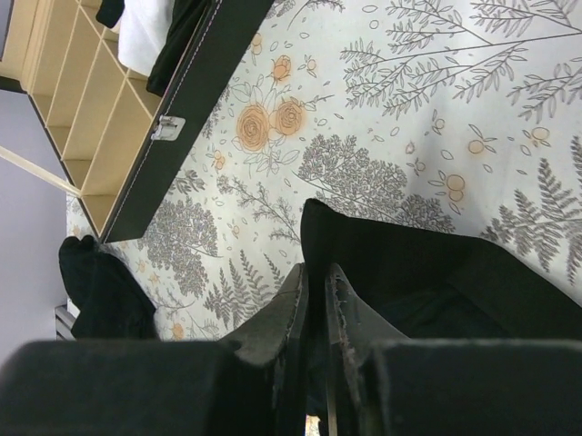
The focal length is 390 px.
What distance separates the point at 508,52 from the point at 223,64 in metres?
0.219

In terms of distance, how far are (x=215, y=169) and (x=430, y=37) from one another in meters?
0.221

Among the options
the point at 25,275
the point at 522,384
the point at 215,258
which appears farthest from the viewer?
the point at 25,275

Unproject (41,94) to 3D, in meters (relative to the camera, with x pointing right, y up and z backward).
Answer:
(-0.314, 0.157, -0.519)

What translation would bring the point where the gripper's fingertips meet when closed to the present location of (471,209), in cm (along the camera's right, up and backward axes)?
(9.8, 2.5, -8.0)

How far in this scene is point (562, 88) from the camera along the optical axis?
19.2cm

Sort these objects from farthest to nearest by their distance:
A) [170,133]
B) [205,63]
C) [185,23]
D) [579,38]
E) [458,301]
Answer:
1. [170,133]
2. [205,63]
3. [185,23]
4. [458,301]
5. [579,38]

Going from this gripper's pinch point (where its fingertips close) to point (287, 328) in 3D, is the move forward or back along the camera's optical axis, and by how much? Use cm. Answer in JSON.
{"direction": "back", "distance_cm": 6.3}

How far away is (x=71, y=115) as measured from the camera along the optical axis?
0.494 metres

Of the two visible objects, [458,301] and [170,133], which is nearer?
[458,301]

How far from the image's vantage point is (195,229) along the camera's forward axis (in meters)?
0.407

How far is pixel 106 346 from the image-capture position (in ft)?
0.117

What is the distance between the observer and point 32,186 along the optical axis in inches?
23.46

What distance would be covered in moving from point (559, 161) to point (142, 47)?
310 mm

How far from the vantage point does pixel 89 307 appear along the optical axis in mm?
498

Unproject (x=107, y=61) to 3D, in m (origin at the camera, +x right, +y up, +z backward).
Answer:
(-0.184, 0.159, -0.411)

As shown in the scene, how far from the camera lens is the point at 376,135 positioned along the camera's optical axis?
26.4 centimetres

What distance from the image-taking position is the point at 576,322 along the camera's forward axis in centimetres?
19.3

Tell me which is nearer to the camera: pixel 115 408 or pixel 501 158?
pixel 115 408

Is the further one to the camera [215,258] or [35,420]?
[215,258]

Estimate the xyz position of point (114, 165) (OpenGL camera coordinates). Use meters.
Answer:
(-0.194, 0.058, -0.450)

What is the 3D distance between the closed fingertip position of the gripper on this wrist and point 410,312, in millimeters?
114

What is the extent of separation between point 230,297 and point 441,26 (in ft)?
0.939

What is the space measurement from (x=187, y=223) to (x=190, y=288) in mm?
69

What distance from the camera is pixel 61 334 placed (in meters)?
0.682

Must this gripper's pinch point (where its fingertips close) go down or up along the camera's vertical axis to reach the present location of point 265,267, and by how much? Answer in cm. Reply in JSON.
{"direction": "down", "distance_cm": 2.3}

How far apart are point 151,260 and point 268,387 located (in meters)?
0.447
